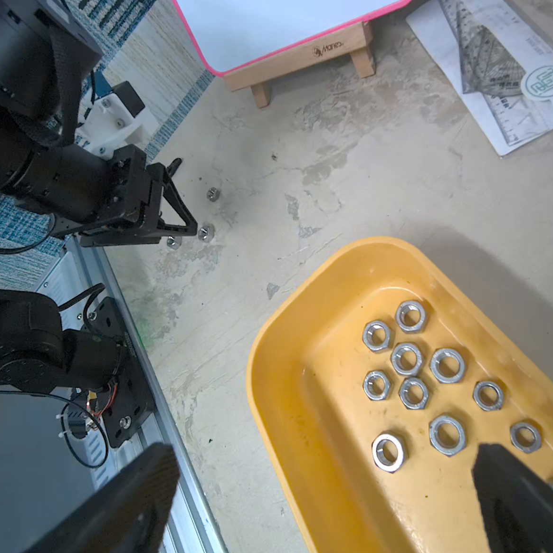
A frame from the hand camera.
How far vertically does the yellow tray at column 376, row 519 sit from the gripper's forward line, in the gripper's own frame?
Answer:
Jog 16.3 centimetres down.
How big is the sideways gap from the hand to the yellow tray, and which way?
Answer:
3.7 centimetres right, roughly.
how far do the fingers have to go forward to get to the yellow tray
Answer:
The yellow tray is 7.6 centimetres ahead.
